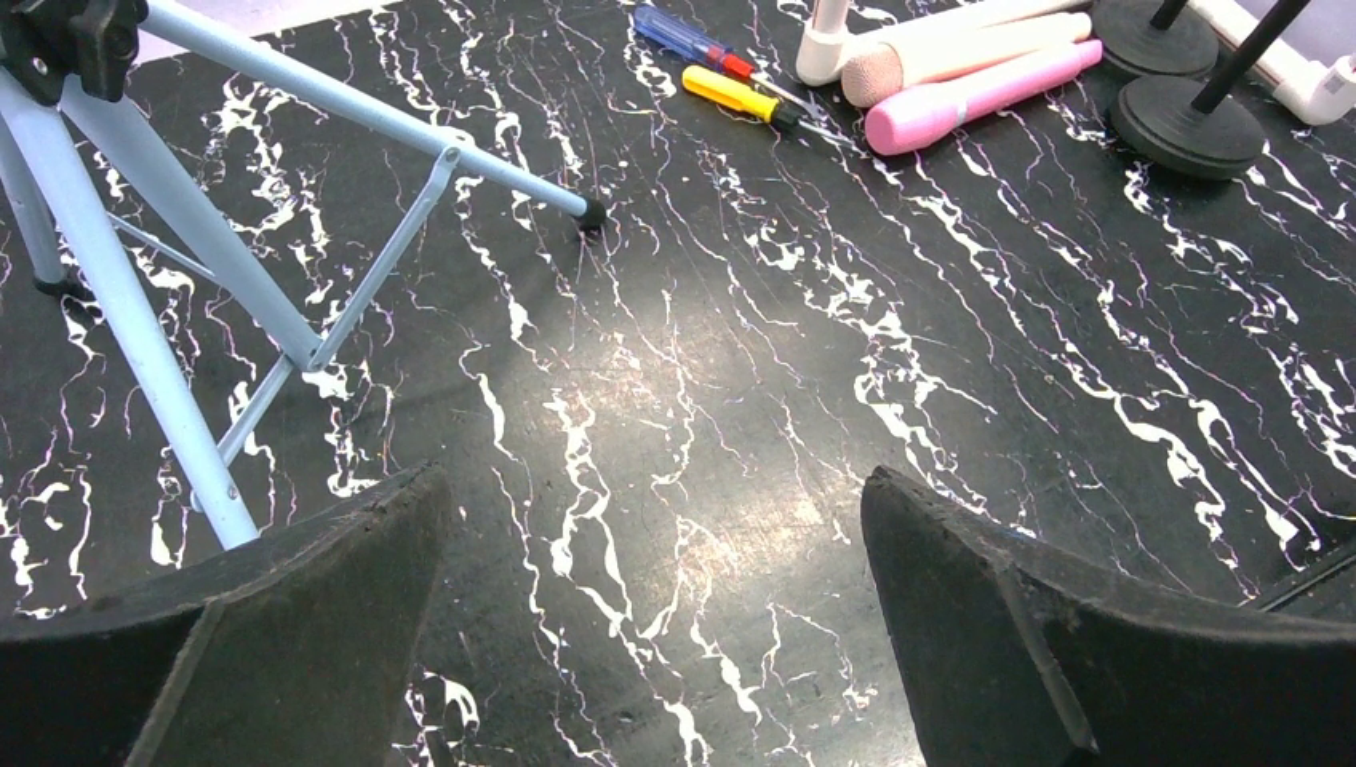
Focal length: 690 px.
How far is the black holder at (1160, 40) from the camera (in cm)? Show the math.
Physical size: about 9.9 cm
Edges: (1099, 39), (1216, 39)
Size in the image = 1216 - 1099 = 117 px
Depth = focal length * physical size / size in the image = 690 * 9.9 / 117 = 58.4 cm
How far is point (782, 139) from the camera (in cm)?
54.1
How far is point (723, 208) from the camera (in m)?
0.507
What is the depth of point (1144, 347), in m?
0.466
